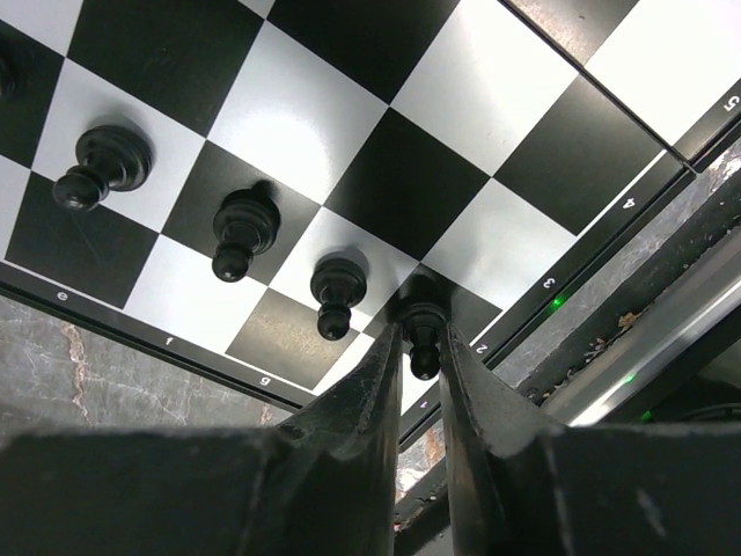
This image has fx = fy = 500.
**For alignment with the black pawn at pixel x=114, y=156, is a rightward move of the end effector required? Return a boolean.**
False

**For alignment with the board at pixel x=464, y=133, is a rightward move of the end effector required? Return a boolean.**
True

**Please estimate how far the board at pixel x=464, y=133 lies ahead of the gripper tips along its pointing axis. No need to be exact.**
0.02m.

